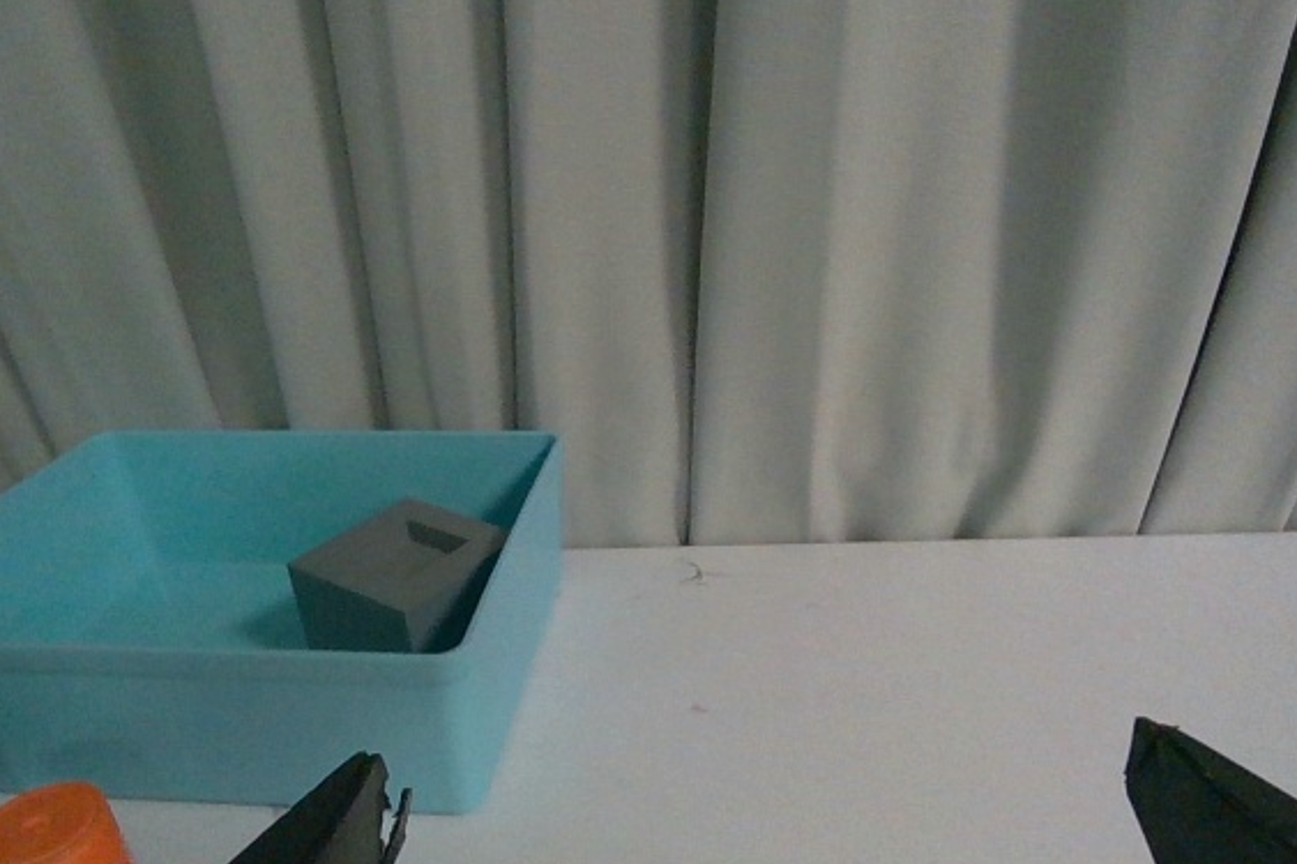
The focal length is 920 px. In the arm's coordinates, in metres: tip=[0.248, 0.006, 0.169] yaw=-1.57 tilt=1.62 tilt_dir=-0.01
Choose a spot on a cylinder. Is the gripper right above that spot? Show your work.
Cylinder: pixel (49, 860)
Spot straight below the gripper: below the picture
Gap right in the picture ≈ -0.224 m
Gap up in the picture ≈ 0.156 m
Picture right, in the arm's axes = (cos(yaw), sin(yaw)) = (cos(-1.57), sin(-1.57)) = (0.001, -1.000)
Picture up, in the arm's axes = (-sin(yaw), cos(yaw)) = (1.000, 0.001)
Move = gap right × picture right + gap up × picture up = -0.224 × (0.001, -1.000) + 0.156 × (1.000, 0.001) = (0.156, 0.224) m
New position = tip + move = (0.248, 0.006) + (0.156, 0.224) = (0.404, 0.230) m
Length of the move = √(0.156² + 0.224²) = 0.273 m
Lined up (within 0.02 m)? 0.273 ≥ 0.02, so no
